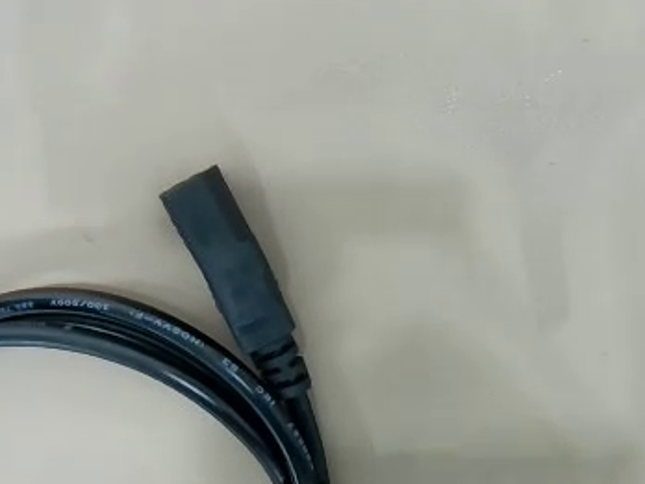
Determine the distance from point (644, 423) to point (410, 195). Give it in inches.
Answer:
3.7 inches
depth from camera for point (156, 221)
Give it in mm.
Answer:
176 millimetres
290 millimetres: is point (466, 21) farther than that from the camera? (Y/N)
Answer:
N
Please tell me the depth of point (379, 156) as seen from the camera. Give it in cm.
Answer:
16.9 centimetres
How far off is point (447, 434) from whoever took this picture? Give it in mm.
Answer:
178 millimetres
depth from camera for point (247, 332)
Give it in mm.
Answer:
160 millimetres
